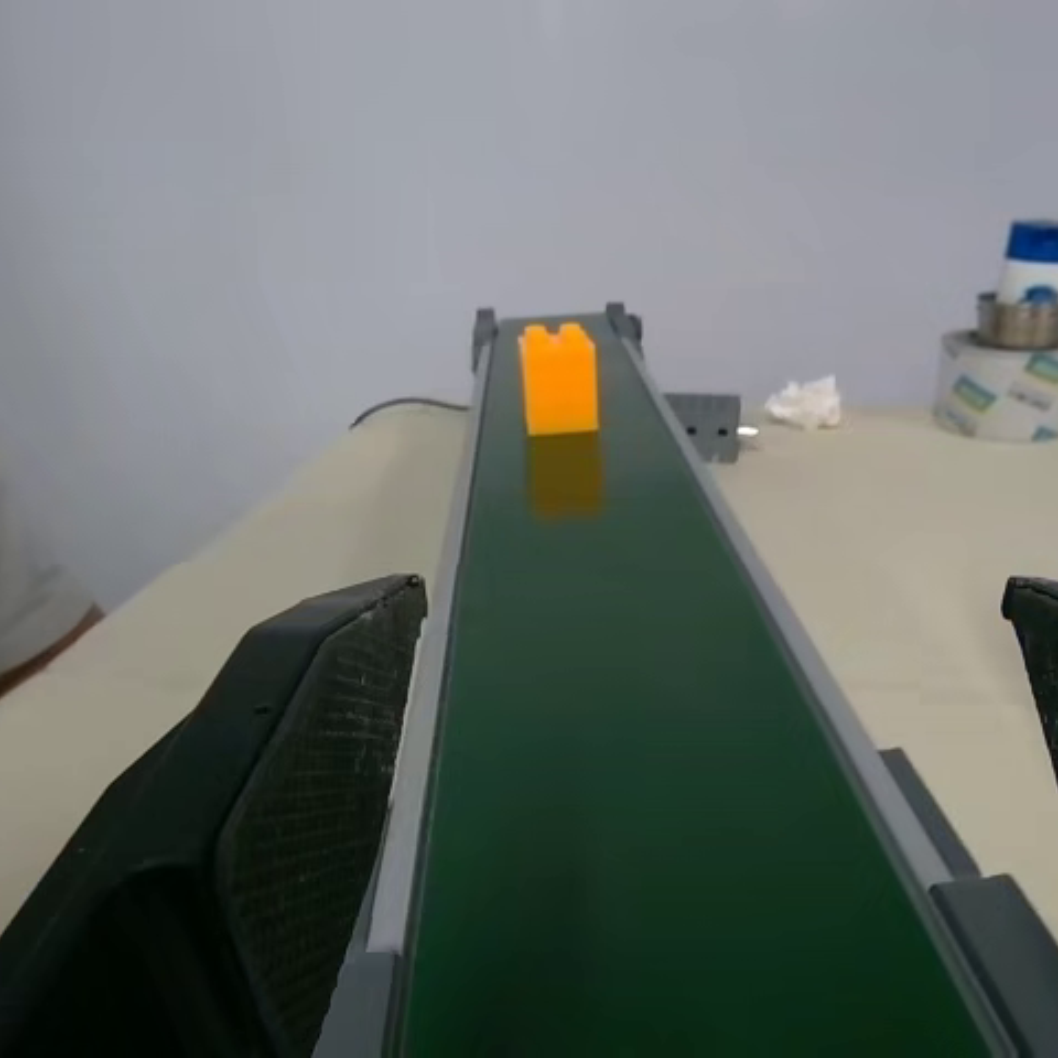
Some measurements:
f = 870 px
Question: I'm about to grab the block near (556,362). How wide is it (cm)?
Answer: 2.8

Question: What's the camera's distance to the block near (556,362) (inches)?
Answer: 13.1

